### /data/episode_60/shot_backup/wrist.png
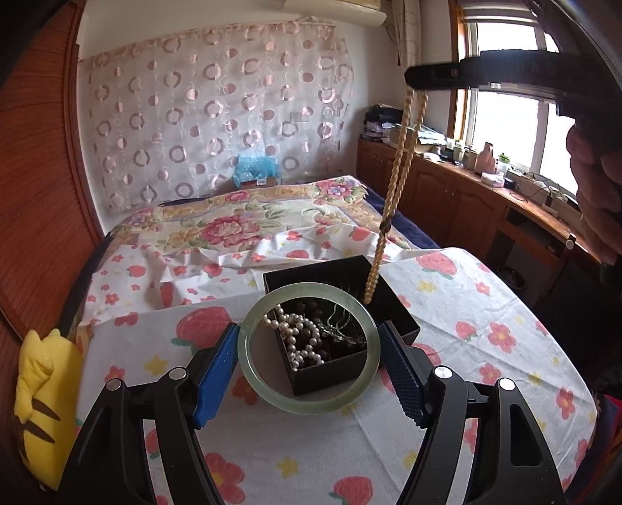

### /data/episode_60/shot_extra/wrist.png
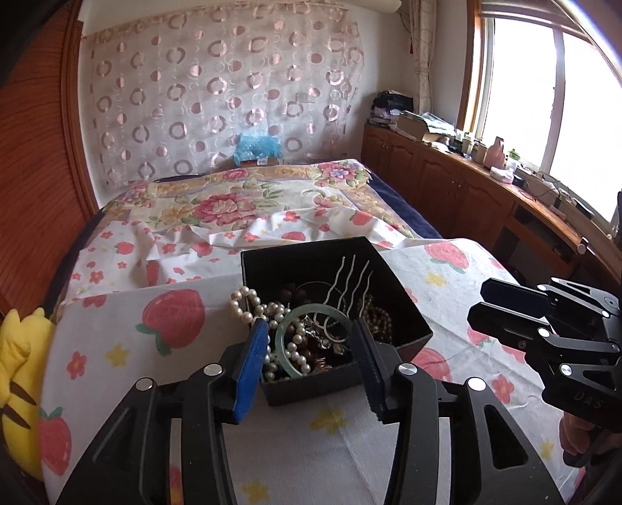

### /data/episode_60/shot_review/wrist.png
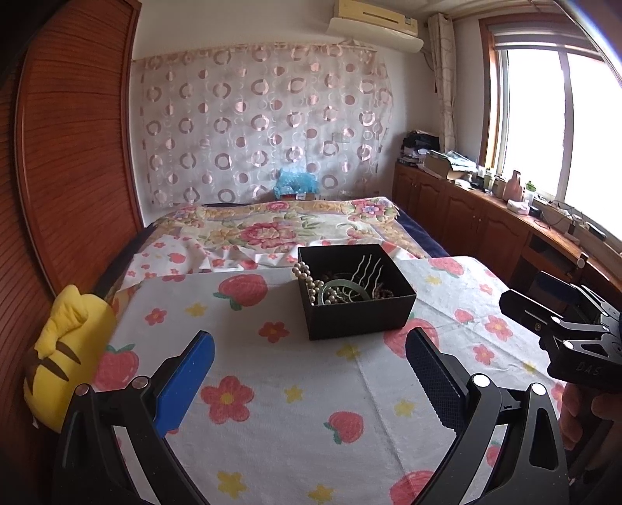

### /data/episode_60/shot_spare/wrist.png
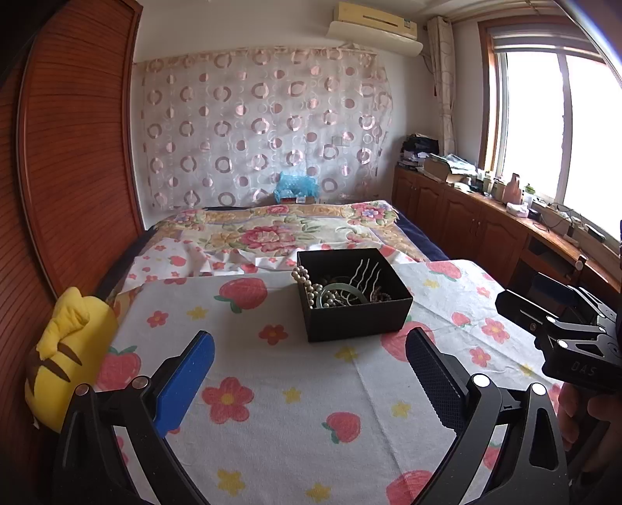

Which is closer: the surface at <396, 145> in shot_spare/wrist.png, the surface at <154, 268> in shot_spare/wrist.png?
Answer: surface at <154, 268> in shot_spare/wrist.png
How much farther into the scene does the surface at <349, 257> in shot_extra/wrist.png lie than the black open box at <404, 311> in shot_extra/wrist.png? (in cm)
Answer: 6.0
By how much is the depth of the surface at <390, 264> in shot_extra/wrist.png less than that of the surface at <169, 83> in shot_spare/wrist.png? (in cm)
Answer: 102.2
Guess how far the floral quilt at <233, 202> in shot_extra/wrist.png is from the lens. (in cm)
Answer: 98.4
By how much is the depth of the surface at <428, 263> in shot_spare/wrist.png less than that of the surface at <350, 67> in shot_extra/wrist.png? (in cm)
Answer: 104.3
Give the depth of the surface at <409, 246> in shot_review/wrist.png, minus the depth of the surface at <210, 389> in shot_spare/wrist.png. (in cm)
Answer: 86.8
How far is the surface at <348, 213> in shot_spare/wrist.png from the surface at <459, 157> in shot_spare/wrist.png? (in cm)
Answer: 133.1
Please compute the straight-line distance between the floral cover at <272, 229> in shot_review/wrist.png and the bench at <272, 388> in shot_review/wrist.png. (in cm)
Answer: 103.0
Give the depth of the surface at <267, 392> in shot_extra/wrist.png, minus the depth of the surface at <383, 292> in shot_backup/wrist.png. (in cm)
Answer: -12.8
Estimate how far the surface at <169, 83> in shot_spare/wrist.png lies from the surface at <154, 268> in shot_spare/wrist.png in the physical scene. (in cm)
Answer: 175.3
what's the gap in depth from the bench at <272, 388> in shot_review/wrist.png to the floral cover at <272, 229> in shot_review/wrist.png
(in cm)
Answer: 97.3
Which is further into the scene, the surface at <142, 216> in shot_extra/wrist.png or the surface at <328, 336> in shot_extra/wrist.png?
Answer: surface at <142, 216> in shot_extra/wrist.png
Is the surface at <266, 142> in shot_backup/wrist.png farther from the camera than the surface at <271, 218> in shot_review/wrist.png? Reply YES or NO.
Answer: YES
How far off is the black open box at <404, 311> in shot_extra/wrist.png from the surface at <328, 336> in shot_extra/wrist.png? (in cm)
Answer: 6.8
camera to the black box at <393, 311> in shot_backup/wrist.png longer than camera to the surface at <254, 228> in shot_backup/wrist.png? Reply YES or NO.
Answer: NO
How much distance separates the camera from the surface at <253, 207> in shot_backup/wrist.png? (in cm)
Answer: 117.7
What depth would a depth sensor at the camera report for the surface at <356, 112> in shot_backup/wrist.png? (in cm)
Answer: 186.0
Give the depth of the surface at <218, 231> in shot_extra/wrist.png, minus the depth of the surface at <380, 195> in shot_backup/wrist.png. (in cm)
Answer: -118.0
